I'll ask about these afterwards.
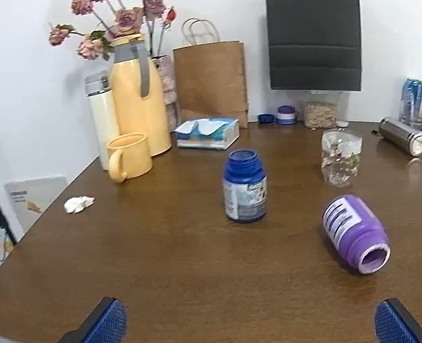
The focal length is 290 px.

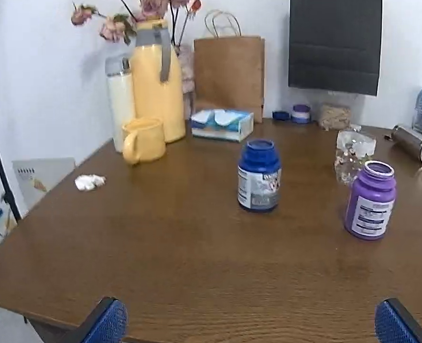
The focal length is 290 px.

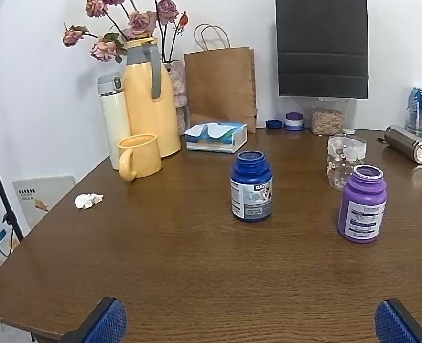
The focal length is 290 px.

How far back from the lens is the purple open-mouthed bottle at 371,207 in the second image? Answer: around 33.1cm
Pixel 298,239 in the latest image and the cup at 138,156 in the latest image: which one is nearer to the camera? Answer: pixel 298,239 in the latest image
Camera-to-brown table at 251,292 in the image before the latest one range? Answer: around 29.2cm
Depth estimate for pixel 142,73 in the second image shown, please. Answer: around 64.7cm
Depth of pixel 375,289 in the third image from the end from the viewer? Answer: around 27.5cm
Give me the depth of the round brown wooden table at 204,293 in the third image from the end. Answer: around 31.2cm
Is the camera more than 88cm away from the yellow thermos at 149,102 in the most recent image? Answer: no
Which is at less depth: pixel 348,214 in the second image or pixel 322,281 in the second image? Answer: pixel 322,281 in the second image
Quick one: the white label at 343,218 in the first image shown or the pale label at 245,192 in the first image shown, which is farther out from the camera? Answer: the pale label
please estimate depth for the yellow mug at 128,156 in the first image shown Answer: around 60.3cm
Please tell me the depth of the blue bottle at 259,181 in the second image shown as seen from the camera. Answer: around 40.5cm
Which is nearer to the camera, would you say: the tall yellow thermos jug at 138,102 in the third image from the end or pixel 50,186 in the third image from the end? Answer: the tall yellow thermos jug at 138,102 in the third image from the end
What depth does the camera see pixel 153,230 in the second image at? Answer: around 40.5cm
